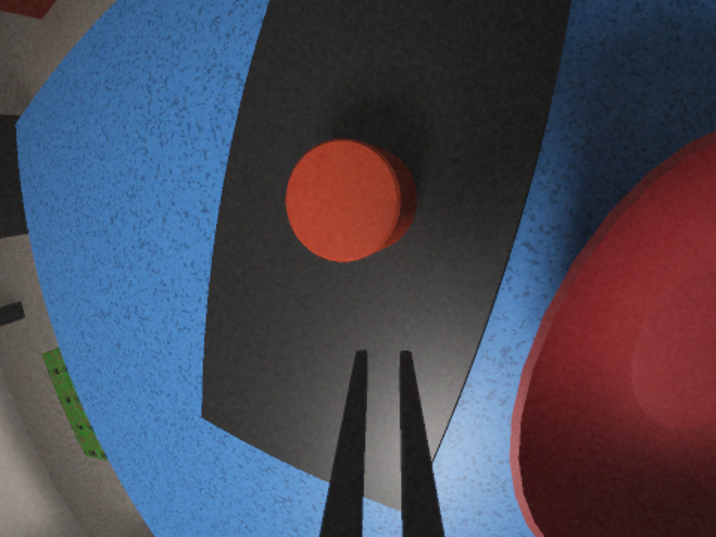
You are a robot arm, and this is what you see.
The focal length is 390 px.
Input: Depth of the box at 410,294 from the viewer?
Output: 14.2 cm
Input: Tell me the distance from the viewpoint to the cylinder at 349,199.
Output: 11.6 cm
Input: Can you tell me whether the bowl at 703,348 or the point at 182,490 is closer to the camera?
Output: The bowl at 703,348
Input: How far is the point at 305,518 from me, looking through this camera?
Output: 22.1 cm
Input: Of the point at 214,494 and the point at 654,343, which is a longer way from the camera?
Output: The point at 214,494
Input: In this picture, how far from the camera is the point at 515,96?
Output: 11.7 cm
